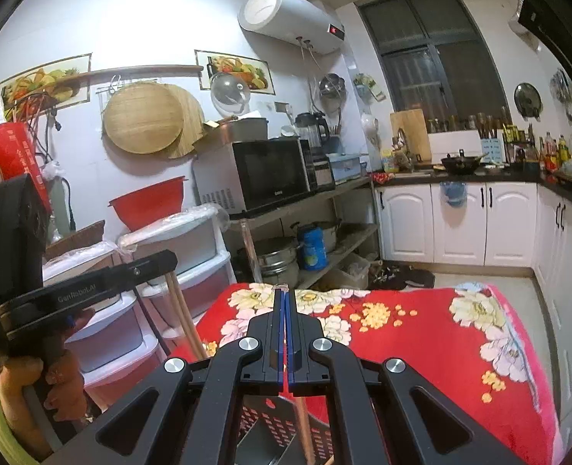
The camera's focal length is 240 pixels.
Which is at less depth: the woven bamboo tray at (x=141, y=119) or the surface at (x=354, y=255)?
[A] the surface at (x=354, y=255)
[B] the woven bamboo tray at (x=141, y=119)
B
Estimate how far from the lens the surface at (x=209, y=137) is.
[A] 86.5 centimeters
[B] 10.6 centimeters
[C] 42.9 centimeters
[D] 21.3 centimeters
A
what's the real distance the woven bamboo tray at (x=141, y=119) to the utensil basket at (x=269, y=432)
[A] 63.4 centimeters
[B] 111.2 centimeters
B
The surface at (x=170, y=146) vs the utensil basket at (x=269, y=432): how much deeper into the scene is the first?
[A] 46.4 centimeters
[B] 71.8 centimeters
B
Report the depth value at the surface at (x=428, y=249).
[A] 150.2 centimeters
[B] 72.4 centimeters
A
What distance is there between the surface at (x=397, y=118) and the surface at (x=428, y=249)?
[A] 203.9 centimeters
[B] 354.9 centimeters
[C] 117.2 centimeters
C
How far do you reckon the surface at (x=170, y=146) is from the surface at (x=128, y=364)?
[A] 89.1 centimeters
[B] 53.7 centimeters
A
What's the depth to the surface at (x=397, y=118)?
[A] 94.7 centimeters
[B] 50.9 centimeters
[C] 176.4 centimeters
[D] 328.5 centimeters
C
